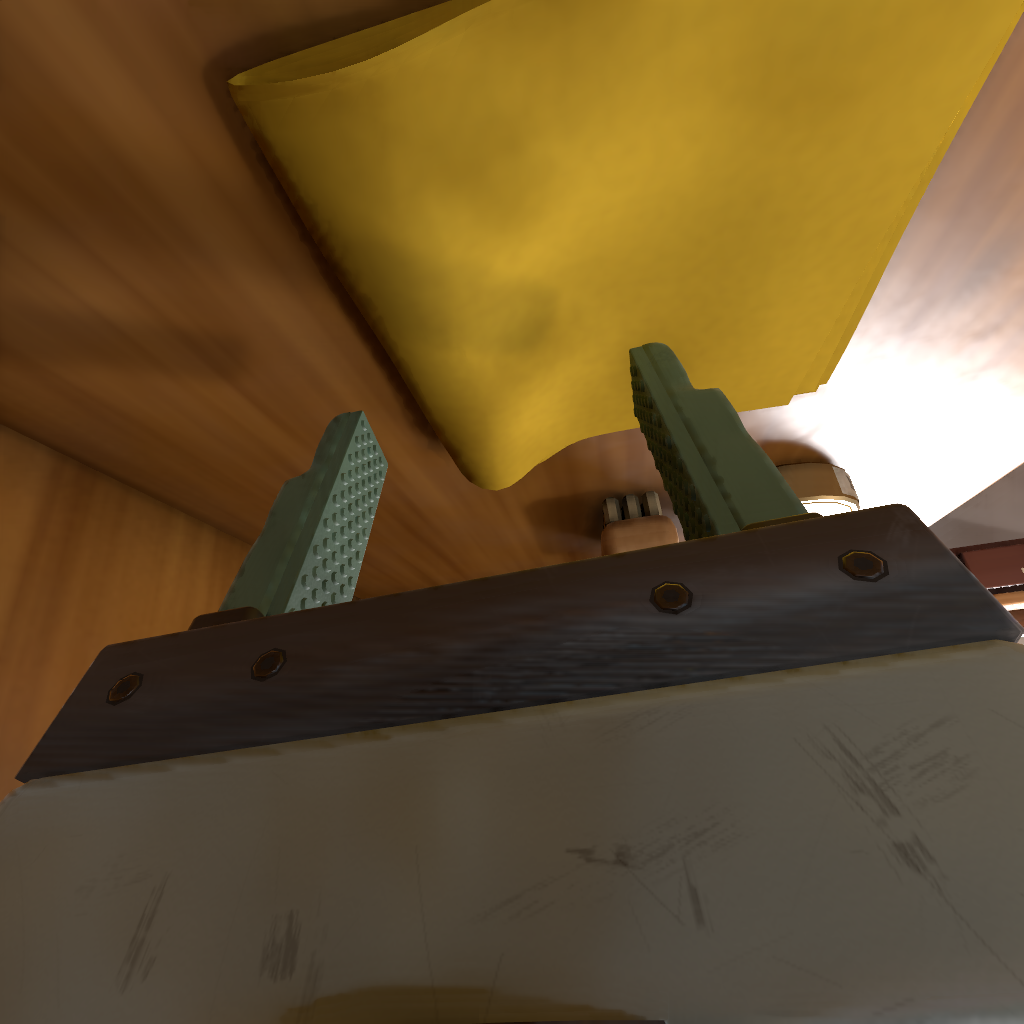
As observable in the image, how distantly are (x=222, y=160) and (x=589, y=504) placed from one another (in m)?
0.23

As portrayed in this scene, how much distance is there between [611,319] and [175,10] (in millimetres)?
116

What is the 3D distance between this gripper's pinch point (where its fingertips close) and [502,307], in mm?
28

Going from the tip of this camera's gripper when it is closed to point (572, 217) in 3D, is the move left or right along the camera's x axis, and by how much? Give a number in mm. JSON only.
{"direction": "right", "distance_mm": 18}

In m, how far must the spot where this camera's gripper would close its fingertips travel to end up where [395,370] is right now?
0.05

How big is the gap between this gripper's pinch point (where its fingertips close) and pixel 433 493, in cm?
12.4

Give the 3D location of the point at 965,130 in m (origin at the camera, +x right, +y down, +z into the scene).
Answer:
(0.105, -0.089, 0.121)

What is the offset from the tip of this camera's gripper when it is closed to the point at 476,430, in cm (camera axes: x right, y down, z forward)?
(-0.9, 0.1, 3.1)

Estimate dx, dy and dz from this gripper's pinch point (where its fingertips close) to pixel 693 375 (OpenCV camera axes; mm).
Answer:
(68, -19, 36)

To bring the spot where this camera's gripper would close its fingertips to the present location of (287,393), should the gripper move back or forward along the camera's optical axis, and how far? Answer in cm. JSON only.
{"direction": "forward", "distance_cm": 3.4}

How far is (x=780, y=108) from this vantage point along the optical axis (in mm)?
107

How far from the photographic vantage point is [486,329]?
0.14m

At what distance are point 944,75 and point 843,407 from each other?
0.473 feet

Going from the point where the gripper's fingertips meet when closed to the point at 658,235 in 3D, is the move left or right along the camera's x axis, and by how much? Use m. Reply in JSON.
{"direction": "right", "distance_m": 0.041}

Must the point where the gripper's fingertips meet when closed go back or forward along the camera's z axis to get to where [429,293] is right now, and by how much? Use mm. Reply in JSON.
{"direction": "back", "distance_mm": 23}

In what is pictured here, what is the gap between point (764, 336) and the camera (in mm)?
170

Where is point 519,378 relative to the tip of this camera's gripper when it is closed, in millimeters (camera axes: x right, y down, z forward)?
(6, -13, 15)

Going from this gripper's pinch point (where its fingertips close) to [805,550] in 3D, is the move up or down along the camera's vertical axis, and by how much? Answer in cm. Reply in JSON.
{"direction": "down", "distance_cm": 3.4}

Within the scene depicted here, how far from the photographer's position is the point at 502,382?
0.16 metres

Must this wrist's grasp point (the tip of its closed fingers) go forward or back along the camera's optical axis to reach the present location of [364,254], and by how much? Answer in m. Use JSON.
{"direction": "back", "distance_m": 0.032}
